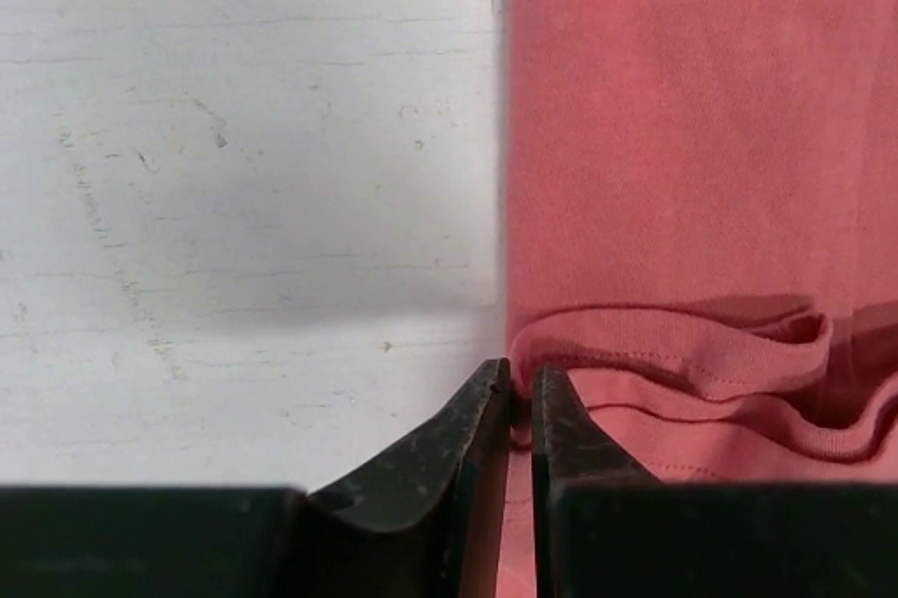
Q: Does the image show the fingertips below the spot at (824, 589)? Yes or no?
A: no
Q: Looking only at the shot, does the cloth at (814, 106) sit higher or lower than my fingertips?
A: higher
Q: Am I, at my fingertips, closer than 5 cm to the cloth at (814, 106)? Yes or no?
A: no
